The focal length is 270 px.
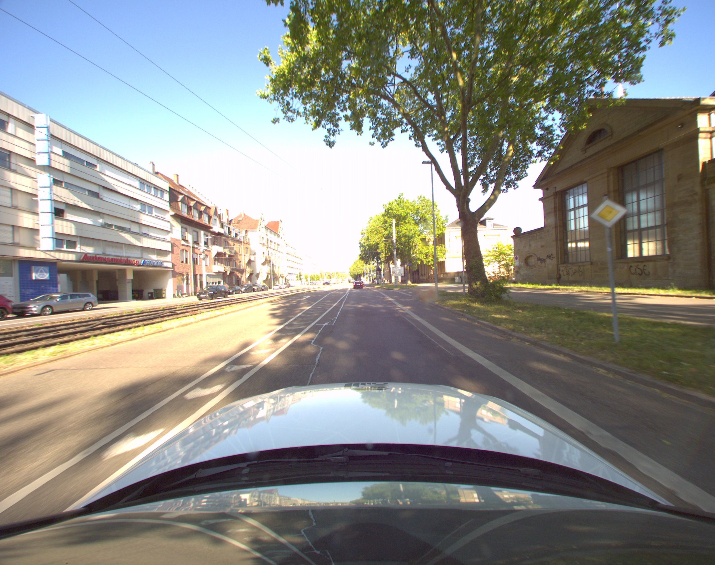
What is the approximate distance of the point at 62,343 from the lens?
755cm

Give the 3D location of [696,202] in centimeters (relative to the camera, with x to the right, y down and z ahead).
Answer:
(1462, -336, 1169)

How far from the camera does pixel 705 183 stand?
11402 millimetres

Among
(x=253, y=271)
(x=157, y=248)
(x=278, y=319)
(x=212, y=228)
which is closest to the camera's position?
(x=278, y=319)

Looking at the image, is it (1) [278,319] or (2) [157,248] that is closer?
(1) [278,319]

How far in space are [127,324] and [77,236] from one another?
22.0 meters

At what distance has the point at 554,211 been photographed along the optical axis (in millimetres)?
19886

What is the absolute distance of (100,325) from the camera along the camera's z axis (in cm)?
1153

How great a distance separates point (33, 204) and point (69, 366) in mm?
27830

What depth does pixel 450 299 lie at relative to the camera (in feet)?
50.6

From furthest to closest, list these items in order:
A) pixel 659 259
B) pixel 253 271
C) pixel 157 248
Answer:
pixel 253 271
pixel 157 248
pixel 659 259

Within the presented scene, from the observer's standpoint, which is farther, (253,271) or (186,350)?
(253,271)

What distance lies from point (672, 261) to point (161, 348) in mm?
20670

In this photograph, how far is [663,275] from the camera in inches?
516

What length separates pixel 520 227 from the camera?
2457 centimetres

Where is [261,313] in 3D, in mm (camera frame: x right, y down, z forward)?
(-4859, 1542, 12858)

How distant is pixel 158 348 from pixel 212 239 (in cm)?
4947

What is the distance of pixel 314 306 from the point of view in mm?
15655

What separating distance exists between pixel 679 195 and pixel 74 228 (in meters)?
42.6

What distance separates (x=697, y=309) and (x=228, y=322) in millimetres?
14816

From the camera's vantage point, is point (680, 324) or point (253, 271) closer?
point (680, 324)

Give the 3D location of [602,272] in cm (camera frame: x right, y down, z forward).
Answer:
(1459, -53, 1624)

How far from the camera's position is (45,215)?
21.4 meters
